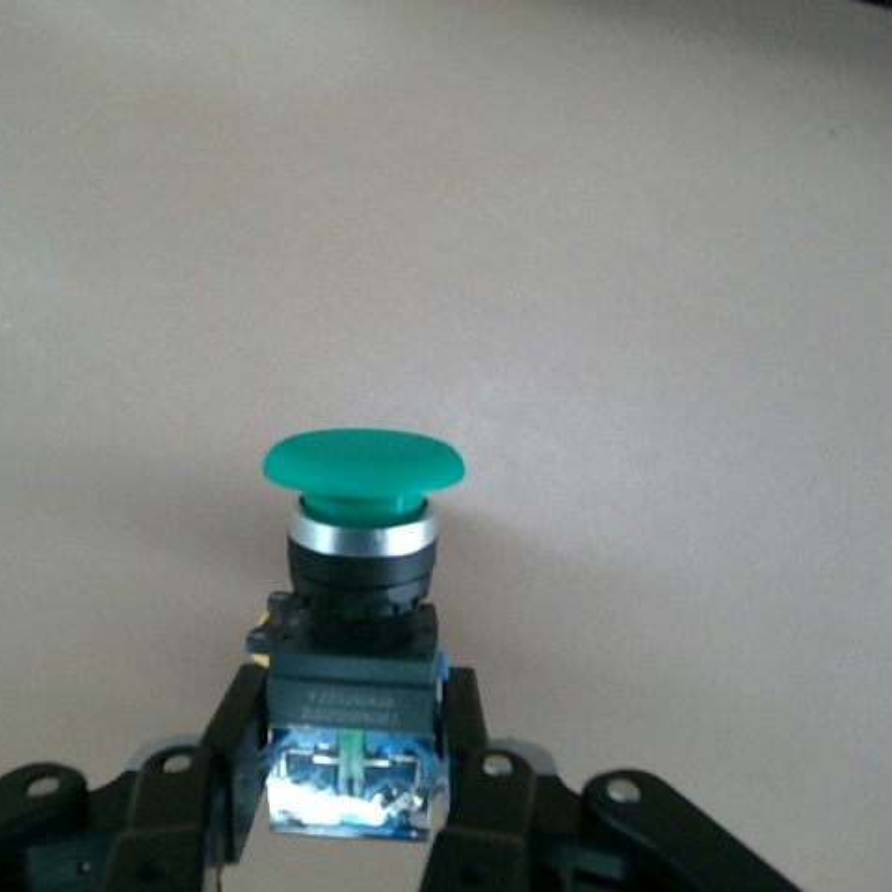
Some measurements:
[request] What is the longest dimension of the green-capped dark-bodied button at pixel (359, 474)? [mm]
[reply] 39
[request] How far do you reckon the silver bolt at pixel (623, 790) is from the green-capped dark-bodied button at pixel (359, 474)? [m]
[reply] 0.070
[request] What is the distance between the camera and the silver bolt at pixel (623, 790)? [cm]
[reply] 10.7
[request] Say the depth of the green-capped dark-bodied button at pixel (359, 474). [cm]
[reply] 14.0
